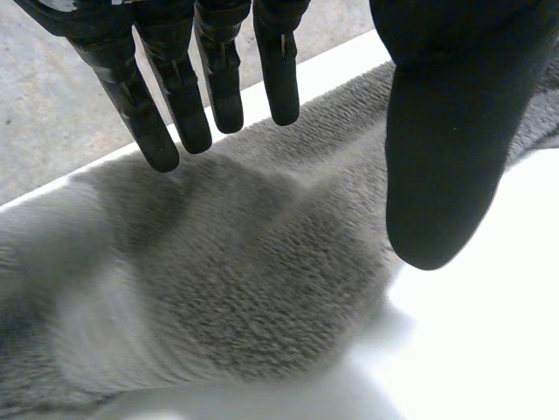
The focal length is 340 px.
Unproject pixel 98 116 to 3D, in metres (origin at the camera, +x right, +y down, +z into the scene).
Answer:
(-0.294, -0.155, 0.549)

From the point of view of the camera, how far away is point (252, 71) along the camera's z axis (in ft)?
2.18

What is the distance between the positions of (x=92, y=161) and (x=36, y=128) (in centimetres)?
8.8

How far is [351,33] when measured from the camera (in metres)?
0.76

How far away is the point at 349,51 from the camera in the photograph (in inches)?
27.39

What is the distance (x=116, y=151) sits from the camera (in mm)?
569

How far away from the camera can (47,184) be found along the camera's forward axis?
21.09 inches

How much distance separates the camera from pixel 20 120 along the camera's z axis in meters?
0.50

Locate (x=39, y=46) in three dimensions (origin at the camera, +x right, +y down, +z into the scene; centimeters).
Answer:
(-34.3, -23.7, 48.5)

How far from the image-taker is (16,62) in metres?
0.48

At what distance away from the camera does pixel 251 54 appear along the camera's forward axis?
65.4cm

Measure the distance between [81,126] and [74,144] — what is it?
31mm

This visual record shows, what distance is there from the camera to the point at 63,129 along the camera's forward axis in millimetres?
529

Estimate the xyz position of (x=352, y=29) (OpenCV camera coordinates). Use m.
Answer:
(0.161, -0.410, 0.761)
